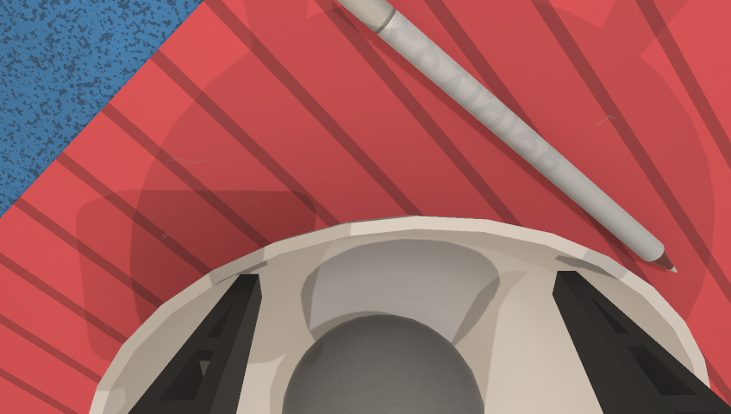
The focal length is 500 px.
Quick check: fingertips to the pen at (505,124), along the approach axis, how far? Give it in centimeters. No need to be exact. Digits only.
3

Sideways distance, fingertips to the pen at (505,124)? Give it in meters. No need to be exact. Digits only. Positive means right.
0.03

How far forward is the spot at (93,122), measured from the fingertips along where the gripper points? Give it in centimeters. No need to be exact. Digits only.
3

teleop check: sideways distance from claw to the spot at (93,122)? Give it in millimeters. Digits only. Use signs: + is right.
-82

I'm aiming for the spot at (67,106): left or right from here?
left

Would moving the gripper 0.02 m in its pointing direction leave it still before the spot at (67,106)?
yes

